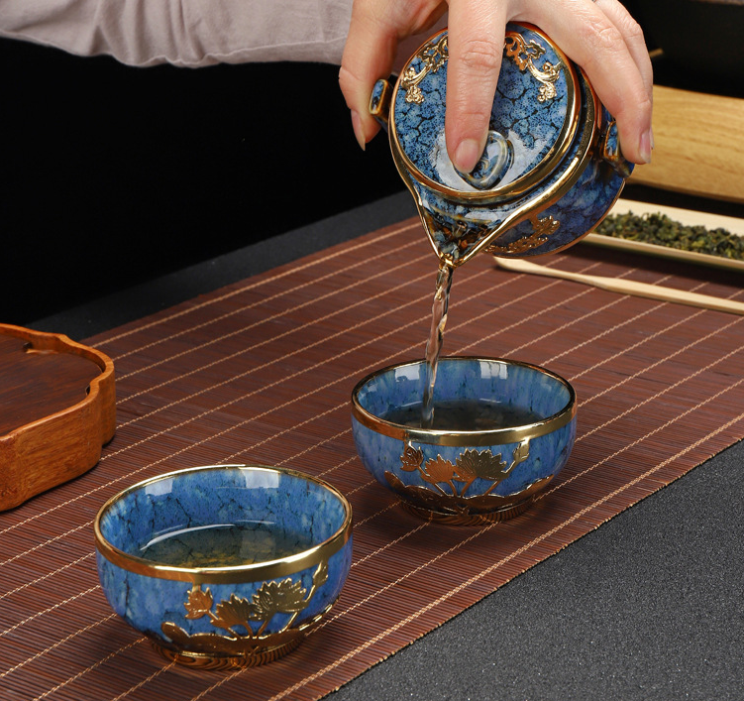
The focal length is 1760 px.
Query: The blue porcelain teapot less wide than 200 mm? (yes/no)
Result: Yes
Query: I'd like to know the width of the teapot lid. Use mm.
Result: 60 mm
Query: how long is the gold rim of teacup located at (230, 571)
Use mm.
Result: 68 mm
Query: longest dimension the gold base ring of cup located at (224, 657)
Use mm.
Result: 39 mm
